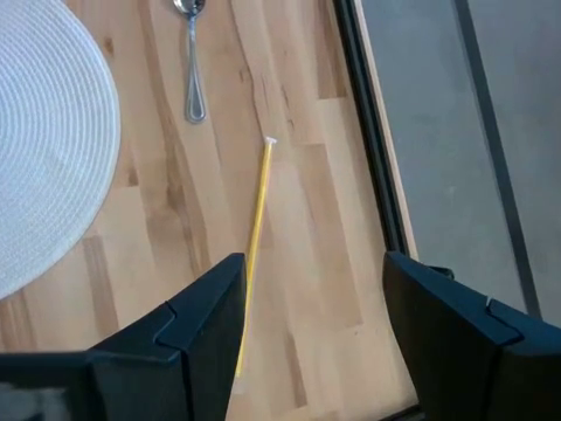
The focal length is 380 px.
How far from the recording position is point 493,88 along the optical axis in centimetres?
166.3

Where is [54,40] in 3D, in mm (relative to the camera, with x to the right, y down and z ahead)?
(-232, -174, 390)

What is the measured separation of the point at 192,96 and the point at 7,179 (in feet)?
0.654

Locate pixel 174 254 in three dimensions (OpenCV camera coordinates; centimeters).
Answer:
(-11.2, 4.6, 40.5)

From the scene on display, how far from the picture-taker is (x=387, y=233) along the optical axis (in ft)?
1.548

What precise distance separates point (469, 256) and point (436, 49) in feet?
2.886

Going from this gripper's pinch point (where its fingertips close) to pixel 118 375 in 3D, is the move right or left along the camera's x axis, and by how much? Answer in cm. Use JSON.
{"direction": "left", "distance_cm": 2.9}

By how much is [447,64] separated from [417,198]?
61.1 centimetres

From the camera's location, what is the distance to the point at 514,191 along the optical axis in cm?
163.5

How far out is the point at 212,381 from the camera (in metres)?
0.072

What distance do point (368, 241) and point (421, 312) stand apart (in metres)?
0.394

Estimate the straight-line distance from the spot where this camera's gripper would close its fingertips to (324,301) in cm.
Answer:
35.0

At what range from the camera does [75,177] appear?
383mm

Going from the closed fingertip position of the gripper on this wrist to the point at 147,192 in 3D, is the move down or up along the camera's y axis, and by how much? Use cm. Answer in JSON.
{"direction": "up", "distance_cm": 3.7}

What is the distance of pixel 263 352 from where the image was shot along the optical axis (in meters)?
0.420

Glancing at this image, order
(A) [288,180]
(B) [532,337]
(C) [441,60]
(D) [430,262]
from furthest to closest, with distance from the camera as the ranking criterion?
(C) [441,60]
(D) [430,262]
(A) [288,180]
(B) [532,337]

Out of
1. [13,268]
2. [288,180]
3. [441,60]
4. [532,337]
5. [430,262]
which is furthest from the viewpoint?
[441,60]

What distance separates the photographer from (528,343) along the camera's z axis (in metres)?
0.059

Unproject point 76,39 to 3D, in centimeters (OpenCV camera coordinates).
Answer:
(-21.2, -17.8, 39.6)

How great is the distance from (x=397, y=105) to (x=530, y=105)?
0.713m

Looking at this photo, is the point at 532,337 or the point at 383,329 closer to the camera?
the point at 532,337

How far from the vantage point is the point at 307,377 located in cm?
43.1

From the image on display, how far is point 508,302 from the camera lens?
1.560m

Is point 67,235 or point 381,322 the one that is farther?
point 381,322

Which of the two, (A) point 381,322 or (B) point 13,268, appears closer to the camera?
(B) point 13,268

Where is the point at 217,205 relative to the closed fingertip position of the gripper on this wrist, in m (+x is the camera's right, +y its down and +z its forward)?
(-0.081, -0.024, 0.313)

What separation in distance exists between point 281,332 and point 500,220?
4.926 feet
